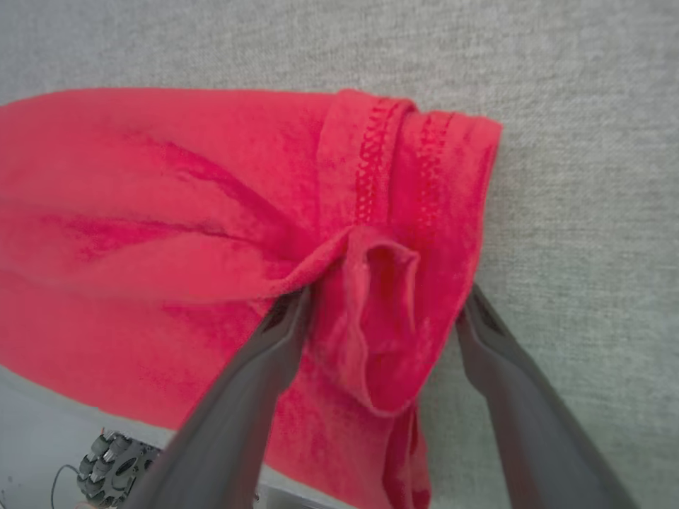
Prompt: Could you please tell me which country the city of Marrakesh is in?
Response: Marrakesh is in Morocco.

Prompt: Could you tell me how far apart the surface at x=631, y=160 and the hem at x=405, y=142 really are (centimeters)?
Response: 5.2

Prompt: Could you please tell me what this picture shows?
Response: It is a close view of a folded or crumpled red piece of fabric, with two dark gripper fingers on either side of part of it and a grey surface around it.

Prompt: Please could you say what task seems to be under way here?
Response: The gripper seems to be handling a piece of cloth, perhaps to fold or pick it up.

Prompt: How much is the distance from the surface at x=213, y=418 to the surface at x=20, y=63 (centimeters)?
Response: 21.2

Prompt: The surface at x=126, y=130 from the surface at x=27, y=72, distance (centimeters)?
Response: 9.7

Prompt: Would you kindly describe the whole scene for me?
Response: A bright red cloth with stitched edges lies bunched and partly folded on a grey, woven-looking surface. Two dark, blurry gripper fingers reach in from the bottom of the view, around a raised fold of the cloth. In the lower left corner, past the edge of the surface, there is a dark mechanical-looking part with rounded segments and a thin cable.

